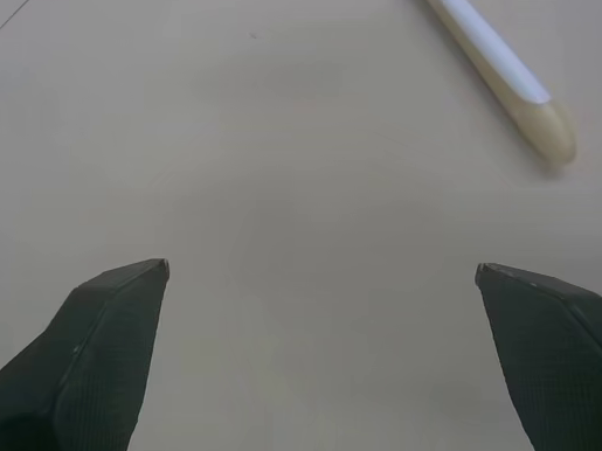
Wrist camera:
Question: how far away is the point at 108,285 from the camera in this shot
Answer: 7.4 centimetres or so.

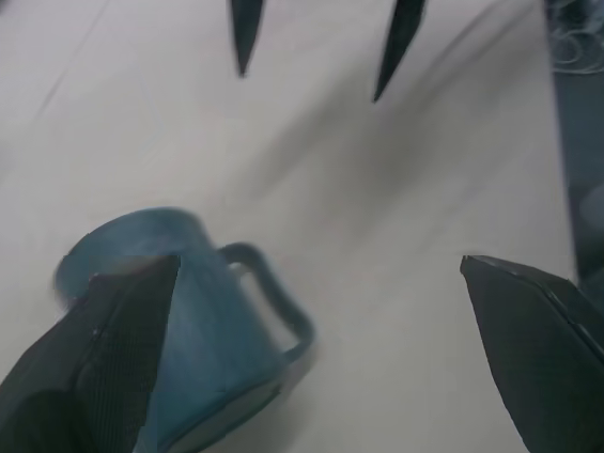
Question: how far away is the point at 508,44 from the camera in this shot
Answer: 33.4 centimetres or so.

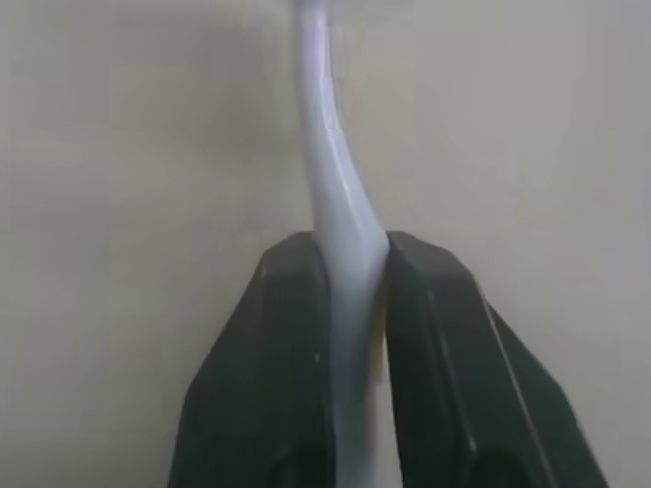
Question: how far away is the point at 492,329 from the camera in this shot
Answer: 7.0 centimetres or so.

